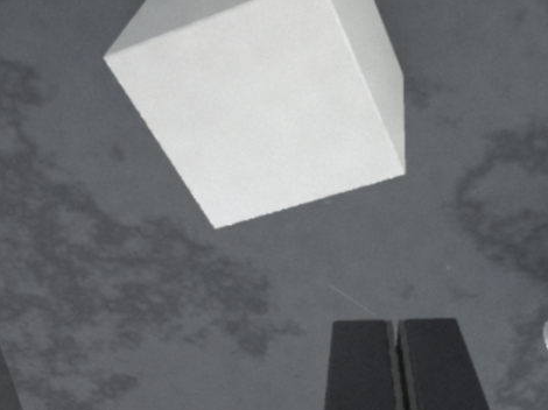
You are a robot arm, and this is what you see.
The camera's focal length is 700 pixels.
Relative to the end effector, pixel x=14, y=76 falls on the left.
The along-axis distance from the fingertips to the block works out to 30mm.
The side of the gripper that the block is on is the left.
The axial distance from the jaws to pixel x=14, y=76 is 71mm.
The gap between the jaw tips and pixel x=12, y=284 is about 128mm.
